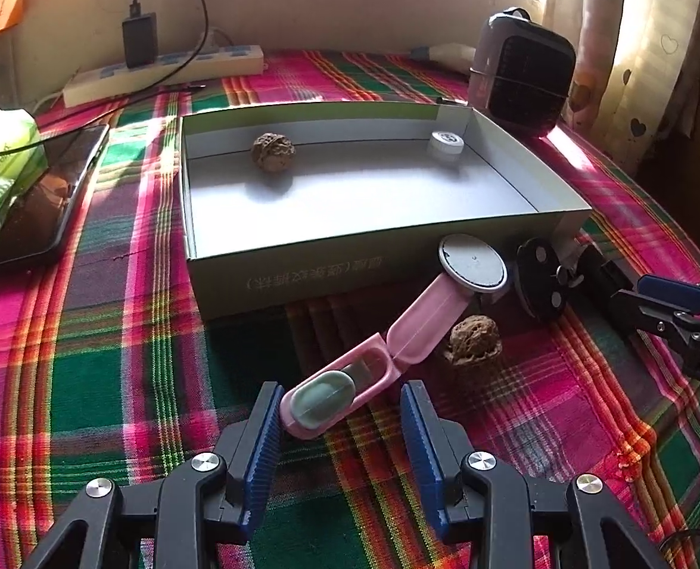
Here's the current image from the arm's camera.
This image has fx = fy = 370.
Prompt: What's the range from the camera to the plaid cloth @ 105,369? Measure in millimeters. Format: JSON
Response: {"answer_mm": 125}

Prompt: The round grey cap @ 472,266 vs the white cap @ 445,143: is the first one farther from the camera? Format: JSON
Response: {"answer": false}

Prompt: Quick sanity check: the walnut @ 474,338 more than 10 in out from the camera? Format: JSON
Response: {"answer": false}

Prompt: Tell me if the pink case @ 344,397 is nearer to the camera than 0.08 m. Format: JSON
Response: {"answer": false}

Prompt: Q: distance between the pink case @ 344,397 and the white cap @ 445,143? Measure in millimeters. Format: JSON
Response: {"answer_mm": 215}

